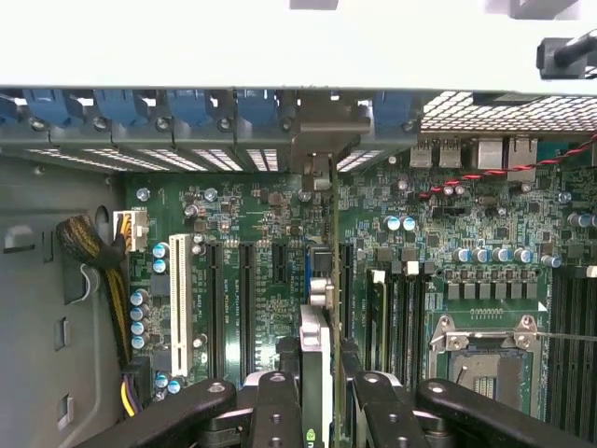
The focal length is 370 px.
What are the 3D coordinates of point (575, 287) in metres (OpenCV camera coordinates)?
(0.182, 0.038, 0.239)

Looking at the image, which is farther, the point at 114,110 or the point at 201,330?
the point at 201,330

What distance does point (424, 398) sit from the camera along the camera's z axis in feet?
0.319

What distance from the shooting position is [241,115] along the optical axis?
11.3cm

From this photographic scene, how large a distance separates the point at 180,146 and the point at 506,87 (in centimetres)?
10.0

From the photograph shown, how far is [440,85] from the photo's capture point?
0.272 feet

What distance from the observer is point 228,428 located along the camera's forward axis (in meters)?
0.095

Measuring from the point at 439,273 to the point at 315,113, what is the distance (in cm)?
16.4

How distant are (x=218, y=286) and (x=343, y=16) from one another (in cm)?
18.2

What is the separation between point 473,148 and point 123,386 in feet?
0.803

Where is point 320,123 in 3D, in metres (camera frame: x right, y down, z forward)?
(0.007, -0.033, 0.115)

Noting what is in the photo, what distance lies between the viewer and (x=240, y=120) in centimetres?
12.0

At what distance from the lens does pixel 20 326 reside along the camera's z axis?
0.479 feet

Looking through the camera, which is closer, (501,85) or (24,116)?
(501,85)

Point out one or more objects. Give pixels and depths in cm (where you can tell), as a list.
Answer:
- gpu (317, 349)
- CPU socket (485, 355): 24.0 cm

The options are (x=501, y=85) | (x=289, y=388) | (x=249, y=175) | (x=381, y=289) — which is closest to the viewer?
(x=501, y=85)

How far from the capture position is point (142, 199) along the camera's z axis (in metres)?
0.227

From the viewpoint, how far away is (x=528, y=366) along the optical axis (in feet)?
0.799
